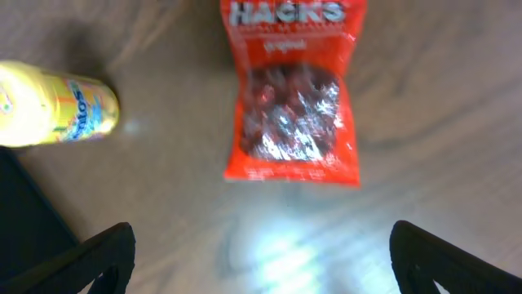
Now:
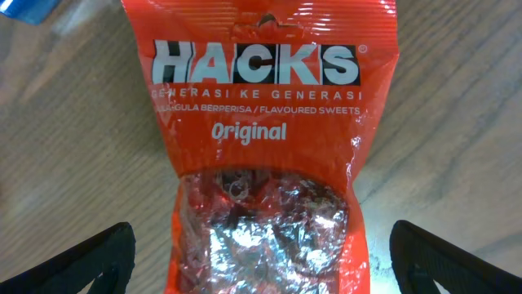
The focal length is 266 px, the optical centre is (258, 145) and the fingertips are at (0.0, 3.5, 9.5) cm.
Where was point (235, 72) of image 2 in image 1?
[275, 17]
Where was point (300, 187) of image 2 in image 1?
[311, 75]
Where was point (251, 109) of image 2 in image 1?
[285, 35]
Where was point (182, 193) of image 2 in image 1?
[246, 83]
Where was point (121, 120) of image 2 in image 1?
[201, 57]
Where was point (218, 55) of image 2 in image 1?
[266, 8]
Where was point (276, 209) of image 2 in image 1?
[300, 86]
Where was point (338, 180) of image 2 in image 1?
[335, 68]
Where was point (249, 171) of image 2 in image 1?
[285, 67]
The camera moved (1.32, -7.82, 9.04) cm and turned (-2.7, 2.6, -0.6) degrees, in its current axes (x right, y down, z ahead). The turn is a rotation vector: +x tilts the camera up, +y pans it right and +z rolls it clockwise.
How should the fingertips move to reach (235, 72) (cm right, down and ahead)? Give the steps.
In image 1: (275, 17)
Lens distortion: small
With the camera's turn undone = (275, 17) rotated by (2.7, -2.6, 0.6) degrees = (265, 2)
Shift in y = 2 - 72 = -70 px
Pixels from centre = 2 - 145 = -143 px
Depth = (focal length * move down - pixels from centre * move ahead) / shift = (266 * (-7.82) - (-143) * 9.04) / (-70) = (-2080.12 - (-1292.72)) / (-70) = -787.4 / (-70) = 11.2 cm
Right of the camera = (x - centre x) * depth / focal length = (235 - 258) * 11.2 / 266 = -1.0 cm
Down from the camera = (y - centre y) * depth / focal length = (72 - 145) * 11.2 / 266 = -3.1 cm
Offset = (right, down, depth) - fingertips = (-1.0, -3.1, 11.2) - (0.0, 3.5, 9.5) = (-1.0, -6.6, 1.7) cm
Between the fingers? no
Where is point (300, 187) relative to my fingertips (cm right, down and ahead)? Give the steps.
In image 1: (311, 75)
Lens distortion: small
With the camera's turn undone = (311, 75) rotated by (2.7, -2.6, 0.6) degrees = (300, 63)
Shift in y = 63 - 187 = -124 px
Pixels from centre = 63 - 145 = -82 px
Depth = (focal length * move down - pixels from centre * move ahead) / shift = (266 * (-7.82) - (-82) * 9.04) / (-124) = (-2080.12 - (-741.28)) / (-124) = -1338.84 / (-124) = 10.8 cm
Right of the camera = (x - centre x) * depth / focal length = (300 - 258) * 10.8 / 266 = 1.7 cm
Down from the camera = (y - centre y) * depth / focal length = (187 - 145) * 10.8 / 266 = 1.7 cm
Offset = (right, down, depth) - fingertips = (1.7, 1.7, 10.8) - (0.0, 3.5, 9.5) = (1.7, -1.8, 1.3) cm
Between the fingers? no
